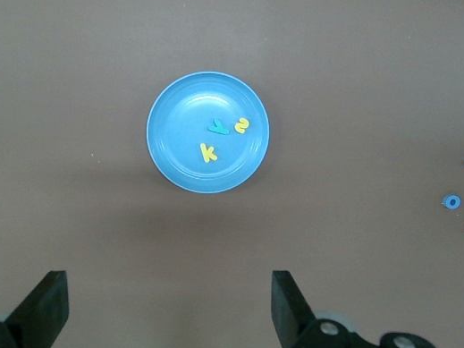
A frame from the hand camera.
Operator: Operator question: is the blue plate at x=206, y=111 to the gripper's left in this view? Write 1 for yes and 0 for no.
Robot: 0
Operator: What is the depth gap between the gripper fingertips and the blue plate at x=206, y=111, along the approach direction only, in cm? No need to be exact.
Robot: 42
